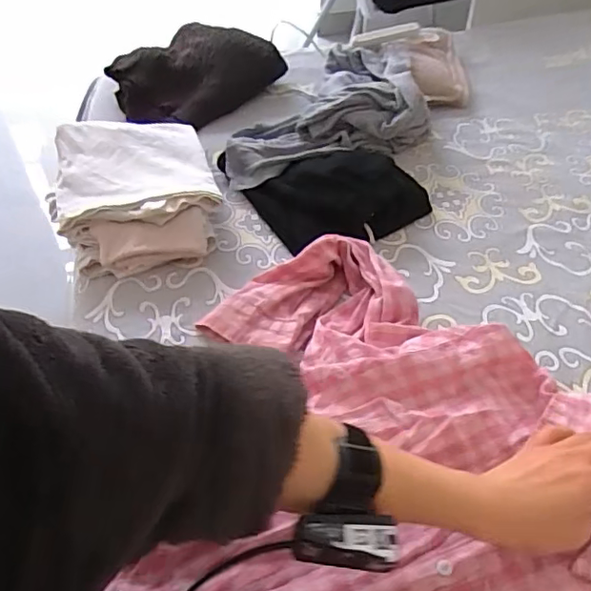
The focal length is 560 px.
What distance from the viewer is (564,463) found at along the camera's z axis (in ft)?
1.429

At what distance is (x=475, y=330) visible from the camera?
1.870 feet

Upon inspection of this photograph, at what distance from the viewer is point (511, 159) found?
0.865 metres

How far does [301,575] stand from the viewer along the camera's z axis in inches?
17.96

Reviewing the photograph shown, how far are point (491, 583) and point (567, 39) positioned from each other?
1027mm

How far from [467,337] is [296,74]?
678mm

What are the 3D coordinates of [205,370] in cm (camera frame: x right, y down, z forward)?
(-5.8, 4.8, 36.2)

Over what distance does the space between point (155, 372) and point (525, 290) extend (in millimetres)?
497

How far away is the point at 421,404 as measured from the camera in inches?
21.12

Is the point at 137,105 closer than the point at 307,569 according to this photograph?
No

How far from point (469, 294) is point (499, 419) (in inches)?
7.83

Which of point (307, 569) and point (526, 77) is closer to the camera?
point (307, 569)

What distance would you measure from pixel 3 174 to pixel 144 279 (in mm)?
1770

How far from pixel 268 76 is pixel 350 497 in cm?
79.5

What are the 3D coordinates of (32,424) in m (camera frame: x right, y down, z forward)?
(-0.127, 0.062, 0.270)

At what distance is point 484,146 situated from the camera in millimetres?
893

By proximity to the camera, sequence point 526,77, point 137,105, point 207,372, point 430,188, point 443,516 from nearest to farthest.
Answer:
point 207,372 < point 443,516 < point 430,188 < point 137,105 < point 526,77

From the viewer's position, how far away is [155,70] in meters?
0.959

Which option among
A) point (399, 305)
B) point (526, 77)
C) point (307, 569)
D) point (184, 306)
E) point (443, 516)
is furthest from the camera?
point (526, 77)

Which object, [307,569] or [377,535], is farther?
[307,569]

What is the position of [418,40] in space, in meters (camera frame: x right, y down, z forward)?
(0.225, -0.464, 1.017)

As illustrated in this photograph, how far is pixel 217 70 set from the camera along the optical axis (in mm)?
950

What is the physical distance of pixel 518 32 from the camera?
43.25 inches
